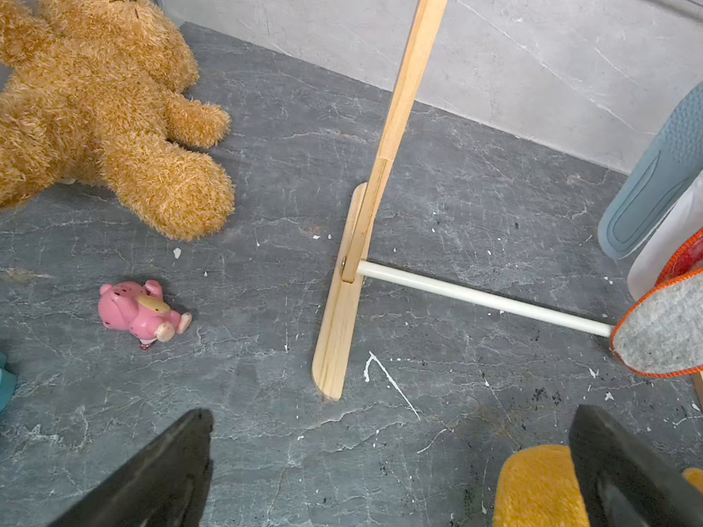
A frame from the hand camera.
| depth of the spot at pixel (698, 431) | 14.3 inches |
| depth of the spot at pixel (143, 292) | 12.7 inches |
| depth of the spot at pixel (574, 137) | 21.5 inches |
| depth of the spot at pixel (511, 344) | 14.9 inches |
| depth of the spot at pixel (567, 67) | 18.5 inches |
| depth of the spot at pixel (54, 256) | 13.8 inches |
